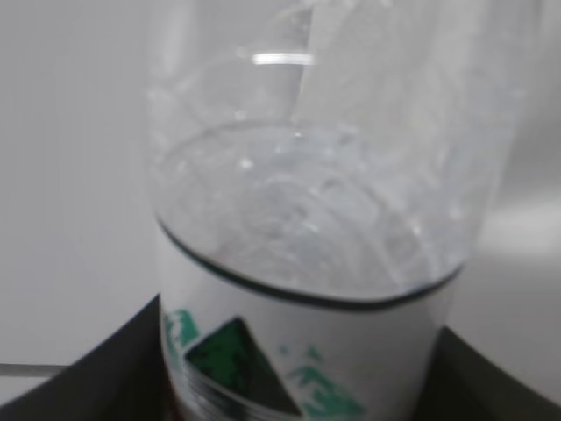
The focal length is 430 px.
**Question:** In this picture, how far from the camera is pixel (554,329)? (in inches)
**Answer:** Looks like 6.1 inches.

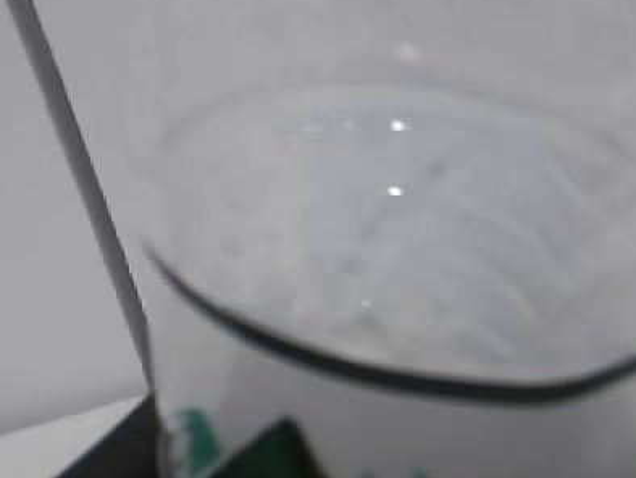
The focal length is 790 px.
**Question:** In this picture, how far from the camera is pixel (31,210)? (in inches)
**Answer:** Looks like 12.5 inches.

